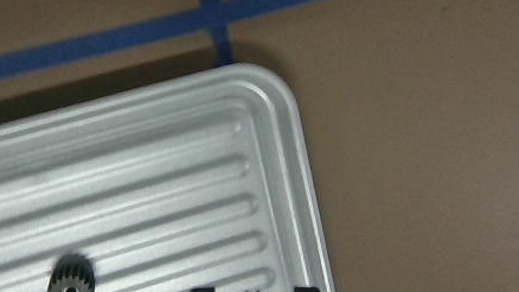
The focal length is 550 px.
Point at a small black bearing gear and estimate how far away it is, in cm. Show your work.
Location: (72, 279)
Edges: (48, 281), (94, 288)
Apparent size = sqrt((94 - 48)^2 + (288 - 281)^2) = 47 px
Real size: about 2.1 cm
Distance from the camera = focal length * real size / apparent size = 550 * 2.1 / 47 = 24.6 cm
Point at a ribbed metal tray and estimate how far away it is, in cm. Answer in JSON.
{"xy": [175, 181], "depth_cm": 26.4}
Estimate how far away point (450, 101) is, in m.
0.28
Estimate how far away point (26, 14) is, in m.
0.24
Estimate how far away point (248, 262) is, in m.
0.28
